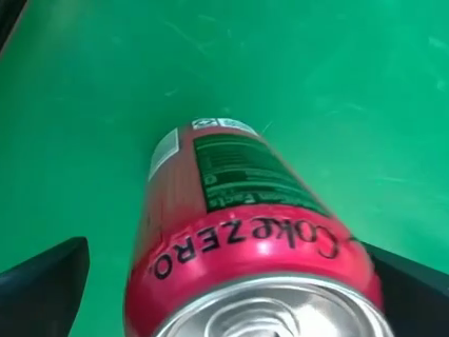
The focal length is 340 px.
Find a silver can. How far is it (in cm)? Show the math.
Pixel: (280, 325)
Opposite edges: (162, 326), (388, 326)
Size in the image = 388 - 162 = 226 px
True size ~ 4.8 cm
Depth = focal length * true size / size in the image = 340 * 4.8 / 226 = 7.2 cm
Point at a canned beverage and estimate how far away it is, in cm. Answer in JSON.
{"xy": [250, 257], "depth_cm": 6.8}
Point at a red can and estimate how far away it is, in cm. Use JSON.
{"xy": [236, 224], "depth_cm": 7.3}
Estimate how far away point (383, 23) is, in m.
0.16
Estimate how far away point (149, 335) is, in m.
0.07
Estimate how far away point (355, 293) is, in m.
0.07
